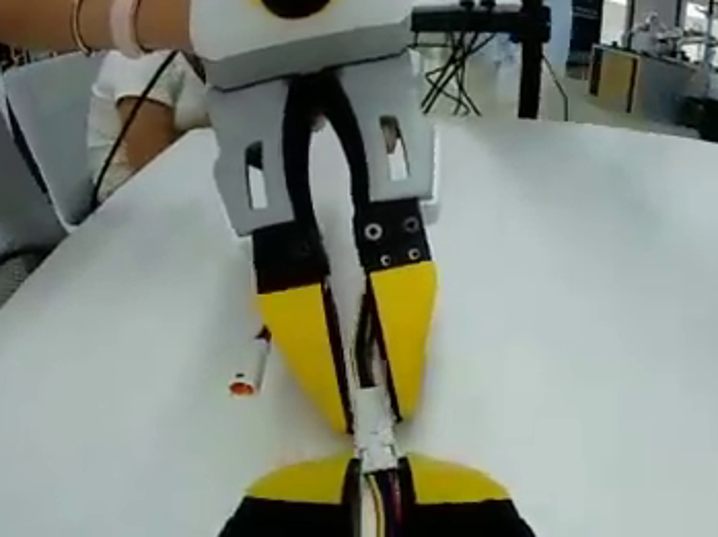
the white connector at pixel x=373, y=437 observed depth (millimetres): 131
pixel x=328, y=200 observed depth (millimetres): 313
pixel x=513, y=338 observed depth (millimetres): 183
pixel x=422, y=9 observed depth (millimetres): 440
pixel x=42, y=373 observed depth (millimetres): 167
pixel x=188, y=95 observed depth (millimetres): 684
